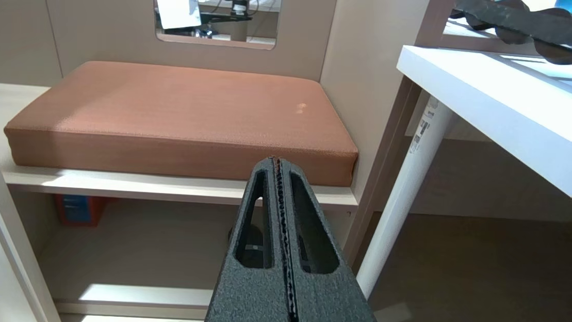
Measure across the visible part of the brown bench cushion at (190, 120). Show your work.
Physical size ≈ 65.2 cm
Edges: (22, 110), (346, 131)
Size in the image = sqrt((346 - 22)^2 + (131 - 110)^2) = 325 px
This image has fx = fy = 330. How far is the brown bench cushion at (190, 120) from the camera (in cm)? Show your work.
Depth = focal length * physical size / size in the image = 330 * 65.2 / 325 = 66.2 cm
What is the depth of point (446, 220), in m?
1.244
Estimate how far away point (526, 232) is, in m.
1.244
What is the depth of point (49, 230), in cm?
92.4
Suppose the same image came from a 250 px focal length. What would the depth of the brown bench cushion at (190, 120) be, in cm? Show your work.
Depth = focal length * physical size / size in the image = 250 * 65.2 / 325 = 50.2 cm
